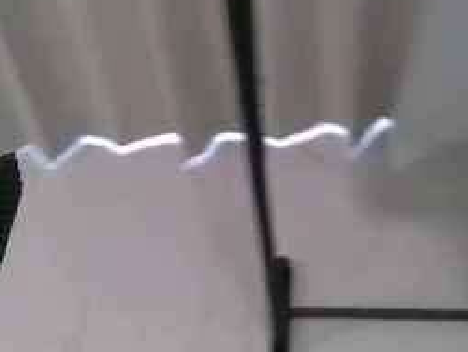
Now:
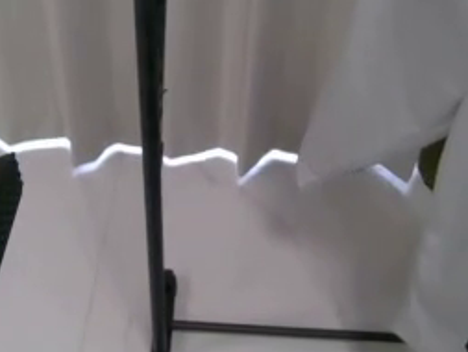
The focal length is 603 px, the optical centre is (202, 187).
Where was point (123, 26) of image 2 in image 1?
[217, 17]
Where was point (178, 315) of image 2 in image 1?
[295, 302]
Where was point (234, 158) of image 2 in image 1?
[342, 132]
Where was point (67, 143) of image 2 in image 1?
[175, 138]
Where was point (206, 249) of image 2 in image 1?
[320, 233]
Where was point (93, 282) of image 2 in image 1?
[209, 273]
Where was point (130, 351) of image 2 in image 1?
[250, 339]
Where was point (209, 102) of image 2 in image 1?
[312, 83]
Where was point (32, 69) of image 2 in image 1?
[134, 70]
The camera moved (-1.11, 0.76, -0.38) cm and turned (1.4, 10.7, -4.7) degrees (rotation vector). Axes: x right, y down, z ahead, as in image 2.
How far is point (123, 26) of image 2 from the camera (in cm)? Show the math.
In image 1: (217, 17)
Lens distortion: small
With the camera's turn undone = (217, 17) rotated by (-1.4, -10.7, 4.7) degrees = (117, 28)
Parallax in x = 117 - 123 = -6 px, too small to triangulate
Estimated depth: about 141.6 cm
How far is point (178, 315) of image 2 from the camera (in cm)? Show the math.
In image 1: (295, 302)
Lens distortion: small
With the camera's turn undone = (295, 302) rotated by (-1.4, -10.7, 4.7) degrees = (172, 319)
Parallax in x = 172 - 178 = -6 px, too small to triangulate
Estimated depth: about 125.6 cm
